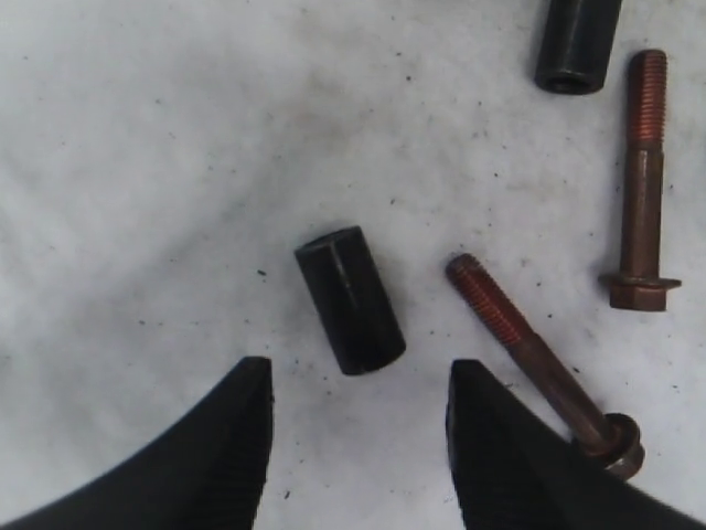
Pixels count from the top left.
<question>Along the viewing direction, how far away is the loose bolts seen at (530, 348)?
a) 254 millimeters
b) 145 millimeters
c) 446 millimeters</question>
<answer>b</answer>
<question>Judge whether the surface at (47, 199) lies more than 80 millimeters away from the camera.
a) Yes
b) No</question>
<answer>a</answer>
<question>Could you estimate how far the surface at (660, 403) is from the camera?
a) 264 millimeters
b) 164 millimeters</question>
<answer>b</answer>
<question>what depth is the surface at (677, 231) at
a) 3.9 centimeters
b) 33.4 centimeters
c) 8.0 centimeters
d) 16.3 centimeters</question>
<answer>d</answer>
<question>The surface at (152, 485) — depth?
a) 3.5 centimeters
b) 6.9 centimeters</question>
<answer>b</answer>
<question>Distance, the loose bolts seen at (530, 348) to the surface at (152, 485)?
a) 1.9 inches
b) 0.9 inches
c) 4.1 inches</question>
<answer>c</answer>
